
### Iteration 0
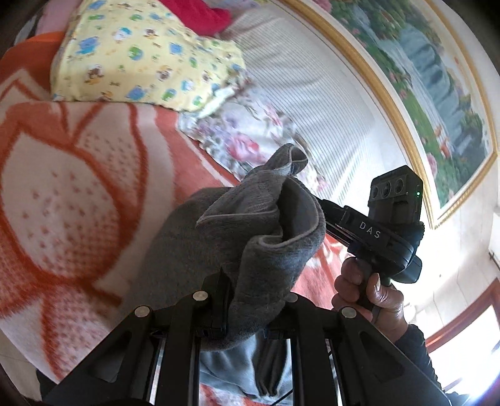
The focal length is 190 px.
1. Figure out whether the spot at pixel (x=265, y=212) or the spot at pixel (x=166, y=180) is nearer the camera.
spot at pixel (x=265, y=212)
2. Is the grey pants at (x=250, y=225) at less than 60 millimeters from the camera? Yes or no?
no
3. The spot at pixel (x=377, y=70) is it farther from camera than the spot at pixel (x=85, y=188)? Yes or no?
yes

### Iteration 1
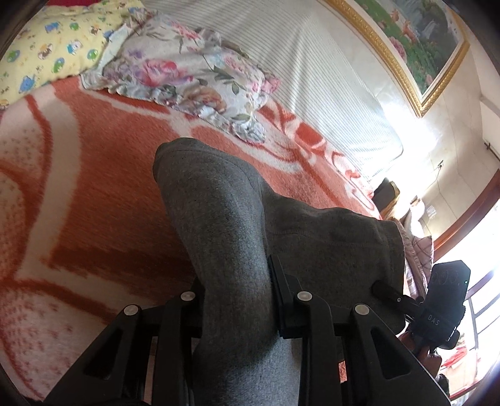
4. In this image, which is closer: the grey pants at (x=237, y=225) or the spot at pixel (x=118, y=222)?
grey pants at (x=237, y=225)
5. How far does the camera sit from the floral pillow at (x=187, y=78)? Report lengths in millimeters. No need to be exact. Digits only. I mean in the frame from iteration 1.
310
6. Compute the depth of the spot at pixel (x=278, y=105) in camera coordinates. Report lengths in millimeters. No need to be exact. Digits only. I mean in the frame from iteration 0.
541
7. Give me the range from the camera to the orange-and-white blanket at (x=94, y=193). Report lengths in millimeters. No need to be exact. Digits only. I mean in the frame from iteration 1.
164
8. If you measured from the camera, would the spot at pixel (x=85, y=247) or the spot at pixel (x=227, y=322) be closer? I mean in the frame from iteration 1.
spot at pixel (x=227, y=322)
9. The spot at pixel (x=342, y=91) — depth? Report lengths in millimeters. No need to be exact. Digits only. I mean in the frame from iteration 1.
522
